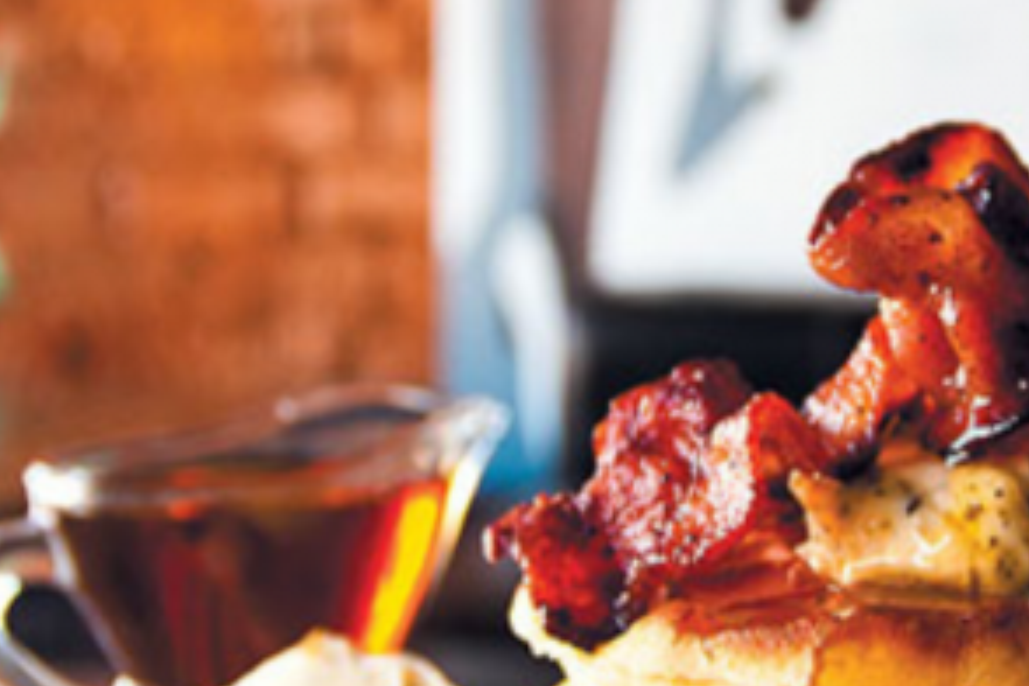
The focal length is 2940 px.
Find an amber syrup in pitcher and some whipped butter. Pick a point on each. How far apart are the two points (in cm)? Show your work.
Amber syrup in pitcher: at (250, 561), depth: about 51.7 cm
Whipped butter: at (999, 516), depth: about 33.3 cm
Gap in the image plane: about 10.7 cm
Depth gap = 51.7 - 33.3 = 18.4 cm
Distance = sqrt(gap in the image plane^2 + depth gap^2) = sqrt(10.7^2 + 18.4^2) = 21.3 cm
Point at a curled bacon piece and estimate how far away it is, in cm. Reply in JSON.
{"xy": [957, 299], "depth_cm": 34.3}
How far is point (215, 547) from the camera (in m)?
0.51
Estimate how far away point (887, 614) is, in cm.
33.2
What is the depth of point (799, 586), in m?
0.34
